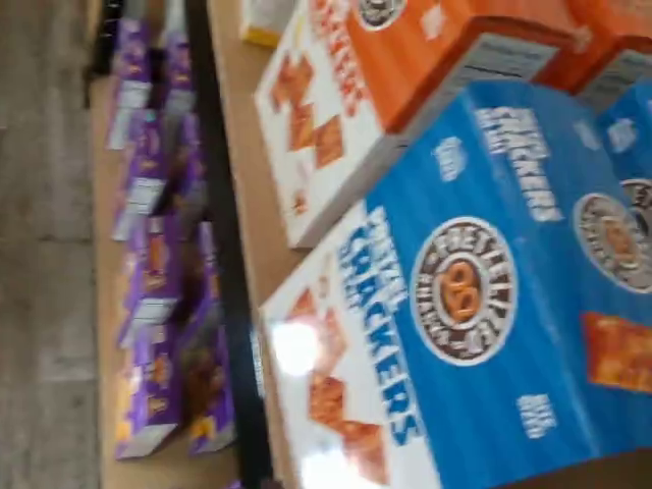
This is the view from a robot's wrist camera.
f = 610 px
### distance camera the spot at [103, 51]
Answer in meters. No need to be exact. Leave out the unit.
1.26

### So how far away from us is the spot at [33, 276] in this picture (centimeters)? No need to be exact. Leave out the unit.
108

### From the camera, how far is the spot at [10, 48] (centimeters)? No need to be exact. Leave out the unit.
130

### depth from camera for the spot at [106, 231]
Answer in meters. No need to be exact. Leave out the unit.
1.11

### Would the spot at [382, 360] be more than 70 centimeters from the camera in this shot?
no

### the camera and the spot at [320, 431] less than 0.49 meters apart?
yes

